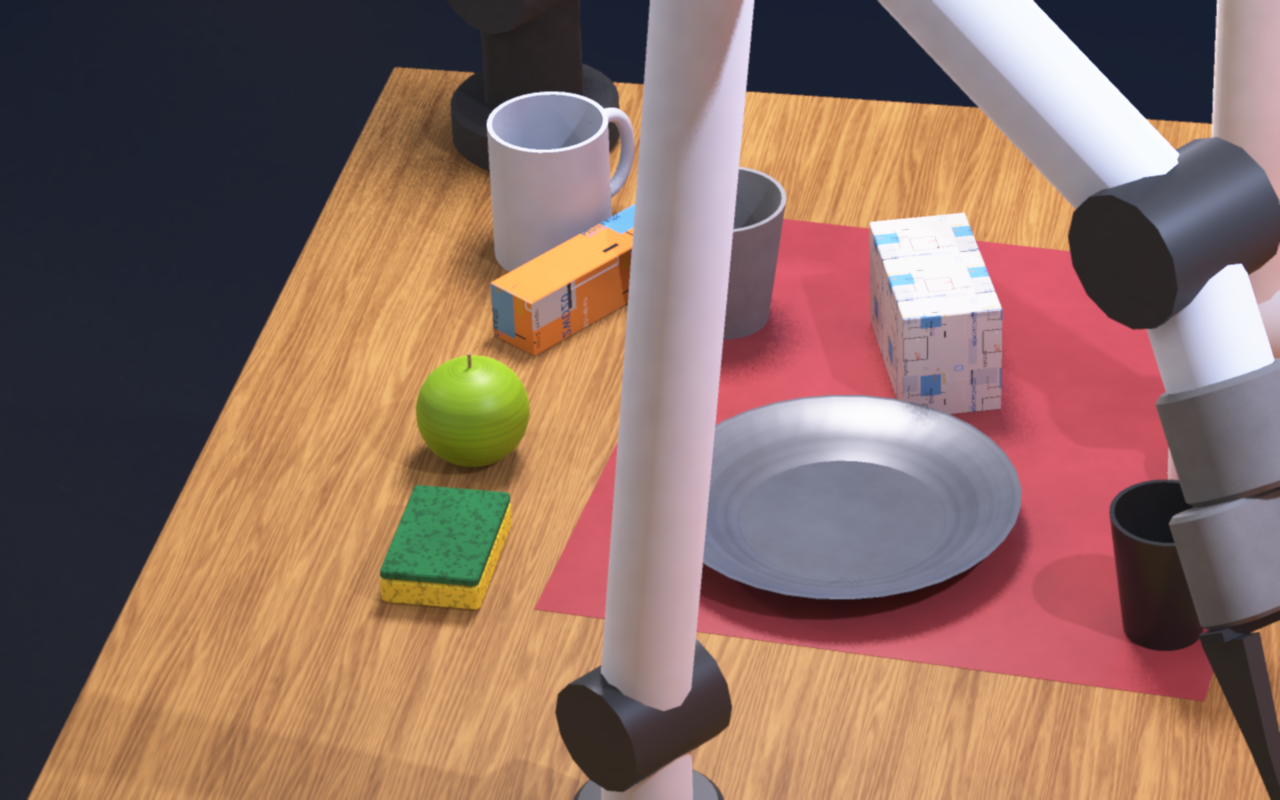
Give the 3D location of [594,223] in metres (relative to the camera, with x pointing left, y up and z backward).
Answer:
(0.031, 0.122, -3.038)

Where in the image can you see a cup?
[1152,567]

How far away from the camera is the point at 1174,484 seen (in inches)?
105.11

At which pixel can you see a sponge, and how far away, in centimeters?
(446,547), 274.4 centimeters

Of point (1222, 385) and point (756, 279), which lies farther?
point (756, 279)

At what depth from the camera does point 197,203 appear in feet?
15.464

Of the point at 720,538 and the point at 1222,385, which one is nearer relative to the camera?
the point at 1222,385

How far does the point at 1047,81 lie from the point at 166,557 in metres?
0.938

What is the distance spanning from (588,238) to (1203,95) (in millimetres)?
1948

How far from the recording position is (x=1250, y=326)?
2.021 metres

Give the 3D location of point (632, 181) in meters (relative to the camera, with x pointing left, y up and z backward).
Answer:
(0.005, 0.156, -3.158)

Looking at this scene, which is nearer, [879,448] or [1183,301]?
[1183,301]

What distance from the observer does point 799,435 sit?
9.371 feet

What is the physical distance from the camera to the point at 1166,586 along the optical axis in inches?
103.76

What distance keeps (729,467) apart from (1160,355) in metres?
0.820

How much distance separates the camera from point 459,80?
3.290 meters

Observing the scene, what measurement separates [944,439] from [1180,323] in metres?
0.826

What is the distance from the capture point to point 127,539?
4.195 metres

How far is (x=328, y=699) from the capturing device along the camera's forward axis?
2.659 metres
